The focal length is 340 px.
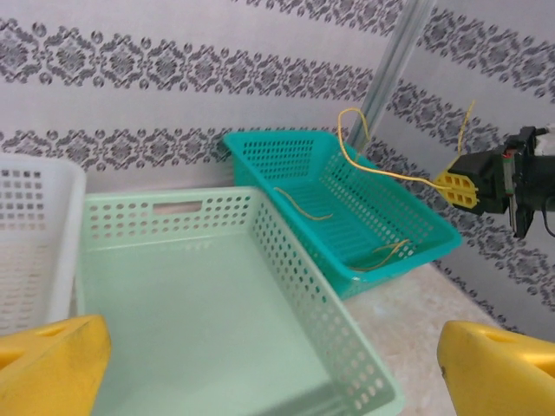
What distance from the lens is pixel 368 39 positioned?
2.119 ft

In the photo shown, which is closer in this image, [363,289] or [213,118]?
[363,289]

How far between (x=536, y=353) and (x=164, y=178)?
58.7cm

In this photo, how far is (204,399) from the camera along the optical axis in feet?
1.11

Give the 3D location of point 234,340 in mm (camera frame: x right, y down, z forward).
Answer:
(-43, 151, 397)

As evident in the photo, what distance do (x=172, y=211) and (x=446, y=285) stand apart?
18.49 inches

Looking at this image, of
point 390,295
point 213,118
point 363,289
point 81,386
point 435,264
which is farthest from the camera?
point 435,264

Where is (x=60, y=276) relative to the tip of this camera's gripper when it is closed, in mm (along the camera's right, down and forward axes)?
(-179, 21, 191)

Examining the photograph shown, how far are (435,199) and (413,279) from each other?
19.4cm

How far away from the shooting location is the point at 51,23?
1.270 ft

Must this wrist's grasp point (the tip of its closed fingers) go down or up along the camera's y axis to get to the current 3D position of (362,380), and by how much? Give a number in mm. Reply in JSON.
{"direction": "down", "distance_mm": 139}

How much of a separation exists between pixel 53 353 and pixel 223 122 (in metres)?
0.55

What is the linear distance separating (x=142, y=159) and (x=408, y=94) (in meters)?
0.53

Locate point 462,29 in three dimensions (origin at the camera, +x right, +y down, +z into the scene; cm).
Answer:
(33.4, -31.7, 59.0)

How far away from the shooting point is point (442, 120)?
2.114 feet

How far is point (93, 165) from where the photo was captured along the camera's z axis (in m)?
0.52

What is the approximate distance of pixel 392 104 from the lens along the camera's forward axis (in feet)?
2.39

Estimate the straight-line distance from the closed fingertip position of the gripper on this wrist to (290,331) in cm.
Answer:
35.1

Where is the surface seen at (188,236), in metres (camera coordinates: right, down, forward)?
(-0.122, 0.037, 0.501)

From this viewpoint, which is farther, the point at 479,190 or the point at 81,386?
the point at 479,190

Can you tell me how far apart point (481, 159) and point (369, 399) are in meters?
0.28

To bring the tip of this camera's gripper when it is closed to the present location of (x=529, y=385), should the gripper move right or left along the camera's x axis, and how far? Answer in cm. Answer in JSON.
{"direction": "right", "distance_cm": 4.8}

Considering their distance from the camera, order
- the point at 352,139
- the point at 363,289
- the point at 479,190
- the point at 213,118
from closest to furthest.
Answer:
the point at 479,190 < the point at 363,289 < the point at 213,118 < the point at 352,139

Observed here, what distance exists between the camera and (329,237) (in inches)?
23.53

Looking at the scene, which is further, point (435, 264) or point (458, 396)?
point (435, 264)

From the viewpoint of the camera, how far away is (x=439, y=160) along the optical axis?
0.66 metres

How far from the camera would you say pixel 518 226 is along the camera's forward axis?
1.144 feet
